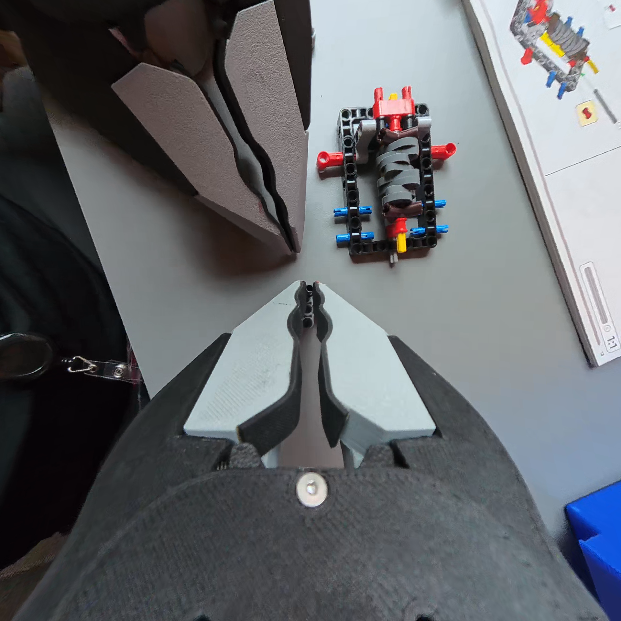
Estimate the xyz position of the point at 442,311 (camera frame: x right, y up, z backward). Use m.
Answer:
(0.089, -0.001, -0.175)

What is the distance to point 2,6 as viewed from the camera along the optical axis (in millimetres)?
69

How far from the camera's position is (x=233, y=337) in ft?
0.31

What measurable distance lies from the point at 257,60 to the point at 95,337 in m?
0.25

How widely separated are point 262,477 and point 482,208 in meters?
0.20

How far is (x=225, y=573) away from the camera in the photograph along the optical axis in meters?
0.04

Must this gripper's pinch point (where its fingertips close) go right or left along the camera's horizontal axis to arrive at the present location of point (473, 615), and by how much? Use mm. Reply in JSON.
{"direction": "right", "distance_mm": 23}

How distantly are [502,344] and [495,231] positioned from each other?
0.252ft

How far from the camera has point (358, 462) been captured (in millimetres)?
77

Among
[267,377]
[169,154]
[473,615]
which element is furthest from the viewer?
[169,154]

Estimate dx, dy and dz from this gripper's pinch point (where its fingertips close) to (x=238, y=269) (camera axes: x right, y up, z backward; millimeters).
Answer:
(-45, 12, -13)

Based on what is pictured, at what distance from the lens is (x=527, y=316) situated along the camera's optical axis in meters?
0.18

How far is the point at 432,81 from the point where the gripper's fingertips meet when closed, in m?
0.16

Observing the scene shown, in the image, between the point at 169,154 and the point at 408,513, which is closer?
the point at 408,513

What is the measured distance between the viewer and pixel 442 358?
0.17m

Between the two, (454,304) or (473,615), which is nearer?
(473,615)

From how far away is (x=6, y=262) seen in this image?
7.63 inches

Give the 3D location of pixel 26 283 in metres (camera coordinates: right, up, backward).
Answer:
(-0.216, 0.020, -0.199)

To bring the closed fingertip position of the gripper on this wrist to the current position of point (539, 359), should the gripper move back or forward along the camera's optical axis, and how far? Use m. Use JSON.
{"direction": "forward", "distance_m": 0.027}

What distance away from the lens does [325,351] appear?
0.09 metres

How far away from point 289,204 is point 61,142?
15.0 centimetres

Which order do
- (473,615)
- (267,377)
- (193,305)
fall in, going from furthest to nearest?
(193,305)
(267,377)
(473,615)

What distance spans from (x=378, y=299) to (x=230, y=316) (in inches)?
3.82

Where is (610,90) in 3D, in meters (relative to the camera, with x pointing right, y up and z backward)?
(0.200, 0.146, -0.173)

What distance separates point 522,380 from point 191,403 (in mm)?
210

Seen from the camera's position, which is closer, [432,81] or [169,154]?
[169,154]

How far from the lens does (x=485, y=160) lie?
6.87 inches
